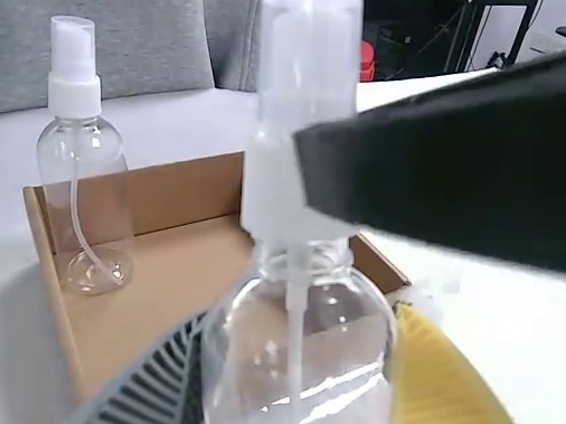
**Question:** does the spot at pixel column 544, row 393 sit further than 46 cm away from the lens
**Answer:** No.

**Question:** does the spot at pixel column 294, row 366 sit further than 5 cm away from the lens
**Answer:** Yes.

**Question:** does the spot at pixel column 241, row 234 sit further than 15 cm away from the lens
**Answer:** Yes.

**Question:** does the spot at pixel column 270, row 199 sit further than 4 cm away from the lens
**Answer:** Yes.

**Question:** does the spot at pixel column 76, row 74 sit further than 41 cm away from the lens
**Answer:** No.

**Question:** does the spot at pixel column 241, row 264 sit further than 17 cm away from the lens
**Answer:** Yes.

